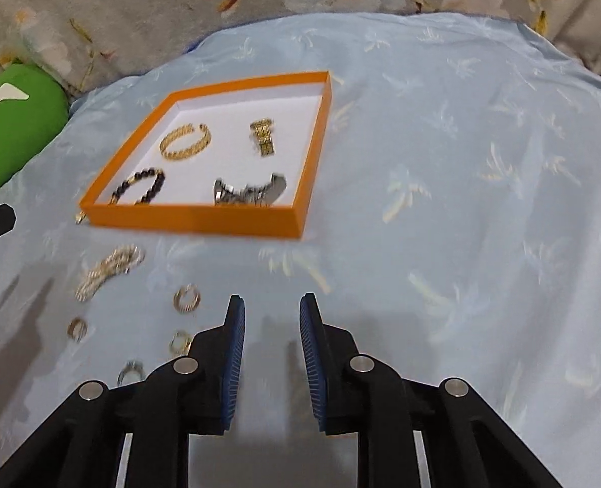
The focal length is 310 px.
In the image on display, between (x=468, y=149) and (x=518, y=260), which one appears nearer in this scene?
(x=518, y=260)

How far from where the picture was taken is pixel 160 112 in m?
0.332

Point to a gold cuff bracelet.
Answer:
(185, 141)

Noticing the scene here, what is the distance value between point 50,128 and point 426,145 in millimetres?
649

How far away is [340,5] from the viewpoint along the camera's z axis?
0.377 meters

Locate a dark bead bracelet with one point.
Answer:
(137, 187)

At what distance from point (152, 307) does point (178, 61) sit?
1.458 feet

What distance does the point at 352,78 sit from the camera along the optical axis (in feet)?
1.058

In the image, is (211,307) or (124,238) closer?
(211,307)

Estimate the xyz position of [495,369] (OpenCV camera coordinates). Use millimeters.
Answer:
(103, 66, 131)

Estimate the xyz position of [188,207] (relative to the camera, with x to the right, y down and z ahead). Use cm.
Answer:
(-7.7, -2.5, 20.5)

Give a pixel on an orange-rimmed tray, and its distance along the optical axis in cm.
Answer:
[194,220], 21.4 cm

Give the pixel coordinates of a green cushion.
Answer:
[0,131]

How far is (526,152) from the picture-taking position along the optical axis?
21.6 centimetres

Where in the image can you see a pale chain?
(110, 270)

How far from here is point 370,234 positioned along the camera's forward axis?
0.666ft

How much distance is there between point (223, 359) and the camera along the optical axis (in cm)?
8.4

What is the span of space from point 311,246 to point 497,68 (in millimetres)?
325

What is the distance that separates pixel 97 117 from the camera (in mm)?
398

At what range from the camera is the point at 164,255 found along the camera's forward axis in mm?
218

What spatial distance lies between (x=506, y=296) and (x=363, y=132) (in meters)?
0.186

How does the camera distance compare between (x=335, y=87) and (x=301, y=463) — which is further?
(x=335, y=87)
